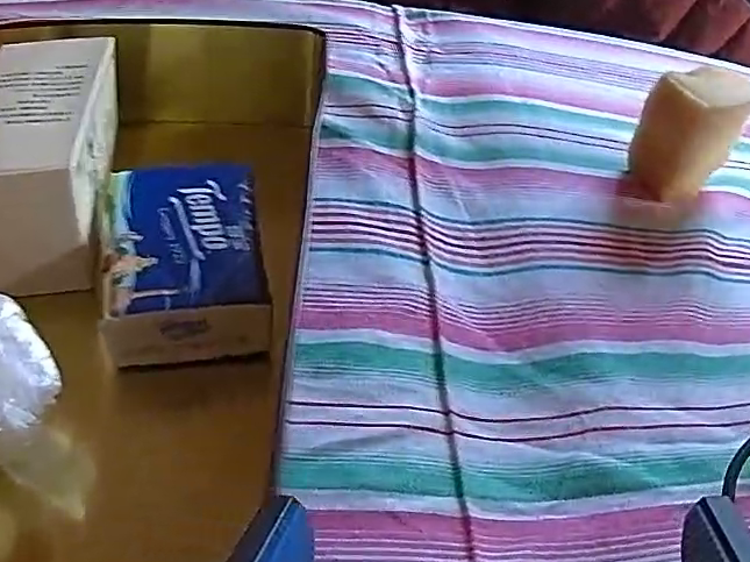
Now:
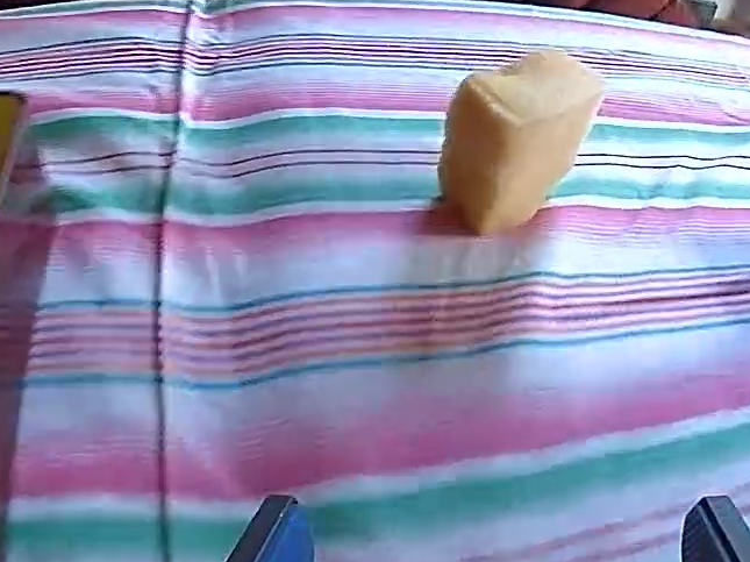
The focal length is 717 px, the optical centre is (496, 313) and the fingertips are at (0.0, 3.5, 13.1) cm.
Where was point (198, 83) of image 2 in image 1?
[418, 67]
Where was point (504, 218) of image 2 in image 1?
[679, 190]
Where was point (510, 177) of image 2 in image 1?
[689, 156]
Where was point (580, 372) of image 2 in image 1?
[744, 300]
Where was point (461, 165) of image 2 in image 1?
[650, 143]
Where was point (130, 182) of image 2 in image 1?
[379, 126]
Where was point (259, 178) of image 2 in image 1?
[483, 139]
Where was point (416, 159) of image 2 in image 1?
[602, 144]
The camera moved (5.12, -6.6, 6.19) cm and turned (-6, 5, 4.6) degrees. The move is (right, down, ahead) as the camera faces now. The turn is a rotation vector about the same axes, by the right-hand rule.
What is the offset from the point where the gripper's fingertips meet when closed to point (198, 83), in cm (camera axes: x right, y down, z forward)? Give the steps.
In image 1: (418, 67)
Lens distortion: too large to triangulate
Estimated depth ≈ 30.9 cm
Right of the camera ≈ -14.3 cm
Down from the camera ≈ -11.0 cm
From the fingertips = (right, down, depth) − fingertips = (-14.3, -11.0, 30.9) − (0.0, 3.5, 13.1) = (-14.3, -14.5, 17.8) cm
Between the fingers? no
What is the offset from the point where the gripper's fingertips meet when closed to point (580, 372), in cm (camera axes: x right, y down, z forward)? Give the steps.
In image 1: (744, 300)
Lens distortion: small
Corrected for the turn = (744, 300) rotated by (6, -5, -4.6) degrees = (673, 209)
Shift in y = 209 − 372 = -163 px
Pixels from centre = 209 − 313 = -104 px
Depth = (focal length × move down − pixels from centre × move ahead) / shift = (717 × (-6.6) − (-104) × 6.19) / (-163) = (-4732.2 − (-643.76)) / (-163) = -4088.44 / (-163) = 25.1 cm
Right of the camera = (x − centre x) × depth / focal length = (580 − 496) × 25.1 / 717 = 2.9 cm
Down from the camera = (y − centre y) × depth / focal length = (372 − 313) × 25.1 / 717 = 2.1 cm
From the fingertips = (right, down, depth) − fingertips = (2.9, 2.1, 25.1) − (0.0, 3.5, 13.1) = (2.9, -1.4, 12.0) cm
Between the fingers? no
